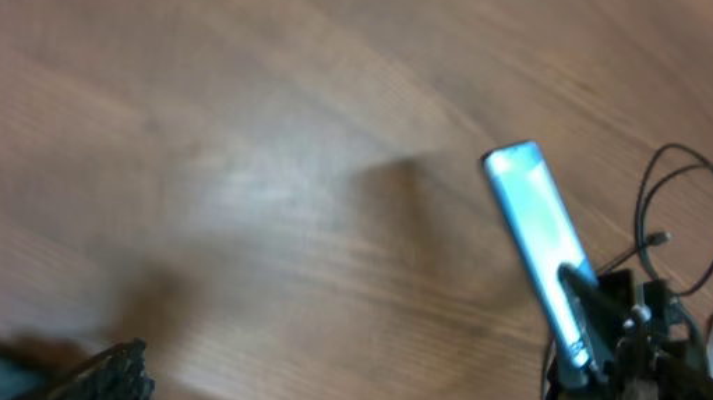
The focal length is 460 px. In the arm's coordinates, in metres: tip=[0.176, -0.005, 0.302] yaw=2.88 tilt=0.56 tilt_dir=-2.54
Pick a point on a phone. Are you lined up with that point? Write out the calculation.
Phone: pixel (515, 167)
Going straight down, the gripper lands at: (226, 234)
Offset right in the image ≈ 0.183 m
Offset up in the image ≈ 0.056 m
Image right, in the arm's axes = (cos(yaw), sin(yaw)) = (cos(2.88), sin(2.88)) = (-0.966, 0.259)
Image up, in the arm's axes = (-sin(yaw), cos(yaw)) = (-0.259, -0.966)
Move = offset right * image right + offset up * image up = 0.183 * (-0.966, 0.259) + 0.056 * (-0.259, -0.966) = (-0.191, -0.007) m
Goal = tip + move = (0.176, -0.005) + (-0.191, -0.007) = (-0.015, -0.012) m
Distance to move = sqrt((-0.191)^2 + (-0.007)^2) = 0.191 m
Lined up (within 0.02 m)? 0.191 >= 0.02, so no
